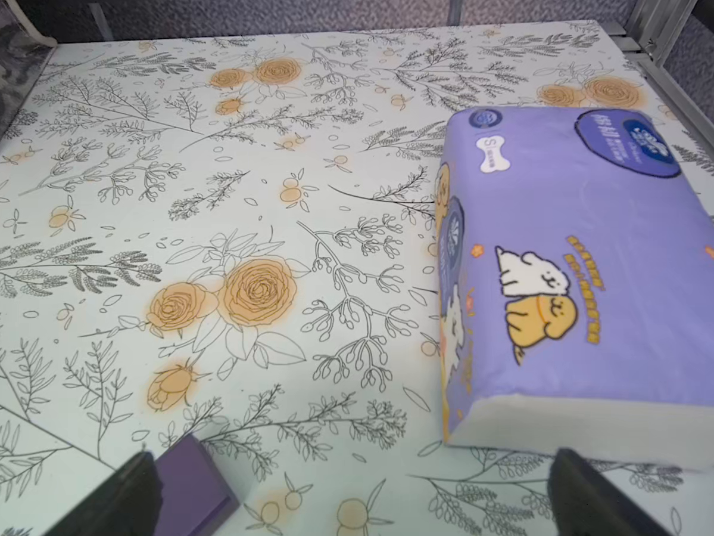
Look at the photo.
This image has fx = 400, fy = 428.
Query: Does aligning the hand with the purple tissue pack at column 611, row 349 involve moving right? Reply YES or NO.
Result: YES.
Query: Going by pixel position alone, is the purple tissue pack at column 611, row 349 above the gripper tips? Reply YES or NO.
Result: YES.
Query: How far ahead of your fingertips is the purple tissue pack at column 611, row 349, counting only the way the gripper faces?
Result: About 1.3 in.
